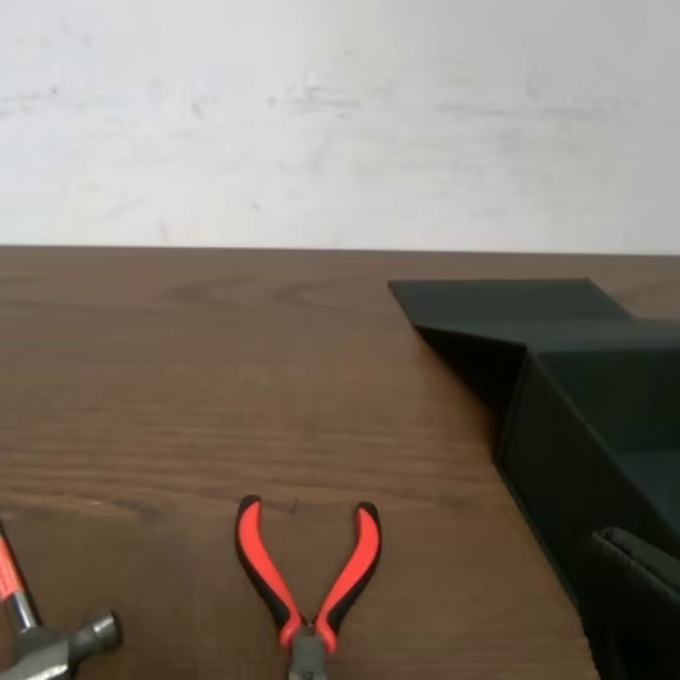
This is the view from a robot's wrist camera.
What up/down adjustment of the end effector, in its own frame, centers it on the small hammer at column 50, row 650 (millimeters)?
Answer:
142mm down
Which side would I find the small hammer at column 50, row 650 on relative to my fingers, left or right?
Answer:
left
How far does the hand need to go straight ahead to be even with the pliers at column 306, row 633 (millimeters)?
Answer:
105mm
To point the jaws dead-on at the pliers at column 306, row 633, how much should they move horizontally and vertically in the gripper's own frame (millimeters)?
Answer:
8mm right and 150mm down
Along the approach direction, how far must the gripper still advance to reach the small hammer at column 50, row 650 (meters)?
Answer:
0.090m
